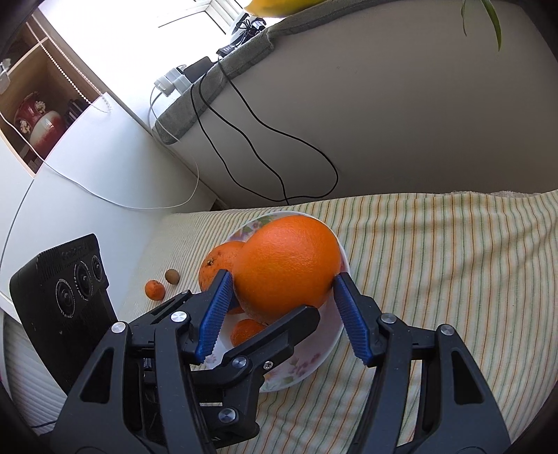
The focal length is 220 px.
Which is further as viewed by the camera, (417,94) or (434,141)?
(434,141)

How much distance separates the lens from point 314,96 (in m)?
0.285

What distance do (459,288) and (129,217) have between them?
64.7 cm

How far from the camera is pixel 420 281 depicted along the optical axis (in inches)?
5.43

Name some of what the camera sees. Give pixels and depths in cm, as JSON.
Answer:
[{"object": "floral white plate", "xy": [307, 363], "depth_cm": 12.7}, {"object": "tangerine", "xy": [154, 290], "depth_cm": 31.4}]

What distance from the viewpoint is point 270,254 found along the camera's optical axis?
0.382 ft

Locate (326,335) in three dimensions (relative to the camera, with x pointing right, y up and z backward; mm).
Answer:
(32, -81, -134)

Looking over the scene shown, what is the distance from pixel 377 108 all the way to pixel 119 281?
0.678 meters

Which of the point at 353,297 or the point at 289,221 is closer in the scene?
the point at 353,297

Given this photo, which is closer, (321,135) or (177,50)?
(321,135)

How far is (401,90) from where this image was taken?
0.221 m

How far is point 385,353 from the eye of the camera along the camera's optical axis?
5.9 centimetres

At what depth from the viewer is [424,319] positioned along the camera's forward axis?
0.121m

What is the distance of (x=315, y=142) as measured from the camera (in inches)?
14.49

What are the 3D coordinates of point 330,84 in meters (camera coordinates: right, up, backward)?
(0.072, 0.195, -0.259)

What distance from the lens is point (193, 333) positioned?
0.069m

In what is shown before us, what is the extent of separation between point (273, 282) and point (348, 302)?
0.040 metres

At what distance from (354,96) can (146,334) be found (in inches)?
13.41
